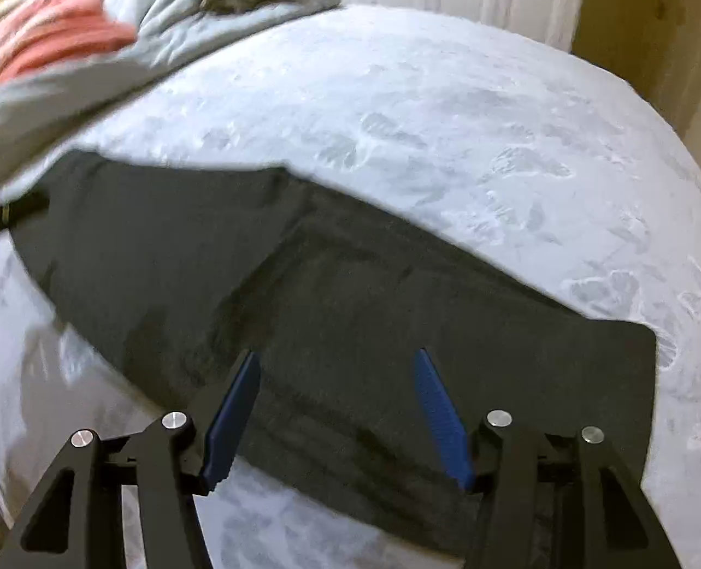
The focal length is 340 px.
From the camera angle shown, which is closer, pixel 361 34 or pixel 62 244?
pixel 62 244

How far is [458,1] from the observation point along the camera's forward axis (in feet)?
4.524

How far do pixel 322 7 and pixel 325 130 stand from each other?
1.063 meters

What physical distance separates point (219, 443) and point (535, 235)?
29.8cm

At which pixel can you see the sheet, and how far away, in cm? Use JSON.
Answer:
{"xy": [446, 118], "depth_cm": 40.2}

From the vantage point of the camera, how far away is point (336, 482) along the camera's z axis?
0.159 meters

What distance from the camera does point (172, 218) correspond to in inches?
10.35

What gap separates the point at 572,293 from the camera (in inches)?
9.31

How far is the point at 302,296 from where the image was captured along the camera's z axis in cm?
22.5

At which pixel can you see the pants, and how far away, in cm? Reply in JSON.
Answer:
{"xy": [336, 304], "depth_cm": 22.2}

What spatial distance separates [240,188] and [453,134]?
0.267 meters

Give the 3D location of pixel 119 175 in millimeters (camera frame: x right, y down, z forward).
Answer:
(-254, -118, 293)

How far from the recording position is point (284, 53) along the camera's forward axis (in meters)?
0.603

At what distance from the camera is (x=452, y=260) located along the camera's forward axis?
24.5cm

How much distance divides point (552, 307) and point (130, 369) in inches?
12.08

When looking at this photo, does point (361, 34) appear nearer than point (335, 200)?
No

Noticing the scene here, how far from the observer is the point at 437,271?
240mm

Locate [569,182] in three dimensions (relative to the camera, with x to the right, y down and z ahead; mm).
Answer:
(267, -118, 331)

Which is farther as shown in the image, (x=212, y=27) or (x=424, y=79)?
(x=212, y=27)
